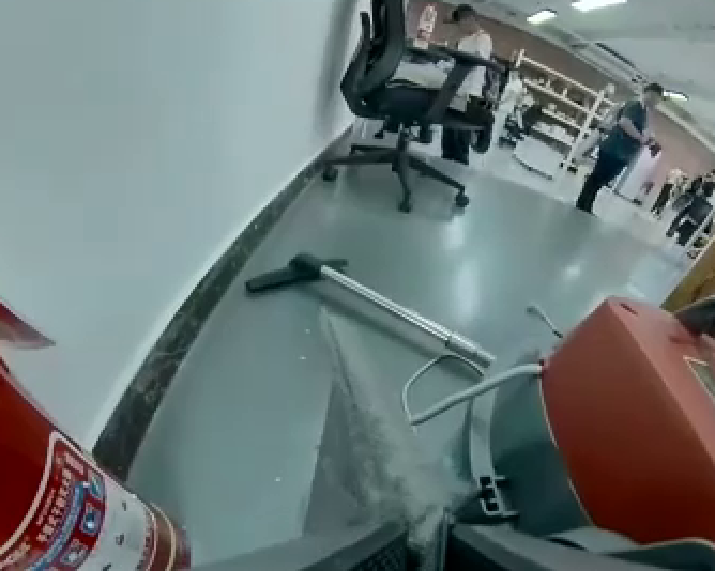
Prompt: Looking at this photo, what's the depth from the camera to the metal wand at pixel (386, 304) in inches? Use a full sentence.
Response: The depth of the metal wand at pixel (386, 304) is 28.1 in.

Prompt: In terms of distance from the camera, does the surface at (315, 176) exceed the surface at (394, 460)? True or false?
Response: True.

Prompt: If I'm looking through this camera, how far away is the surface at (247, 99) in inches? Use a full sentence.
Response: The depth of the surface at (247, 99) is 27.3 in.

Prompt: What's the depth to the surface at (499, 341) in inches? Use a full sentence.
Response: The surface at (499, 341) sits 30.9 in from the camera.

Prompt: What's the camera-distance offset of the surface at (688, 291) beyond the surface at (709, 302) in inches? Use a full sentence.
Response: The distance from the camera to the surface at (688, 291) exceeds that to the surface at (709, 302) by 19.9 in.

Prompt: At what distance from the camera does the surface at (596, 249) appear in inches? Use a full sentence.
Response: The surface at (596, 249) has a depth from the camera of 67.3 in.

